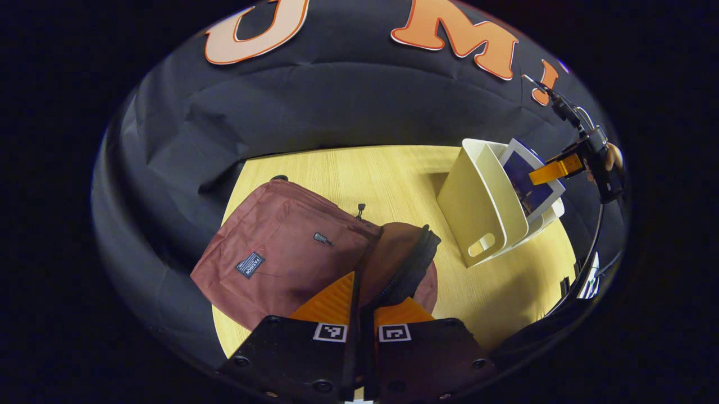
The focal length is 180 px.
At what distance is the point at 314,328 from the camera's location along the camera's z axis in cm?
6.4

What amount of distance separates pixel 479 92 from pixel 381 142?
377mm

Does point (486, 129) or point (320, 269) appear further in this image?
point (486, 129)

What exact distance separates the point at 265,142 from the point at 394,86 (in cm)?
38.8

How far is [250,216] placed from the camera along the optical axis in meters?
0.334

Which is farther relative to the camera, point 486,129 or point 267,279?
point 486,129

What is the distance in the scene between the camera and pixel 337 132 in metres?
0.468

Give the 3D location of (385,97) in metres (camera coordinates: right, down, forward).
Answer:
(0.066, -0.306, 0.363)

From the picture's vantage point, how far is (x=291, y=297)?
0.262 m

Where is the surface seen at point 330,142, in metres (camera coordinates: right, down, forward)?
(-0.085, -0.221, 0.507)

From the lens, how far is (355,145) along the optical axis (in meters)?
0.543

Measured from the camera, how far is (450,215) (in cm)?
39.4

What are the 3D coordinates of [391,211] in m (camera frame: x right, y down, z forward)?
(0.080, 0.011, 0.436)

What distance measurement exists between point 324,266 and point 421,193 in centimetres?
33.3

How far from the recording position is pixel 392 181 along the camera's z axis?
493 mm

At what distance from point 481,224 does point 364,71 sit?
16.87 inches

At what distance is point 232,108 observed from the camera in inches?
11.59

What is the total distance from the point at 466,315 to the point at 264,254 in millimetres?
443

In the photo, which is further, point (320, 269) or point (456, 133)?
point (456, 133)

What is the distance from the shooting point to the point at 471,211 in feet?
1.007

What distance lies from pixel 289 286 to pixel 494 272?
0.456 meters
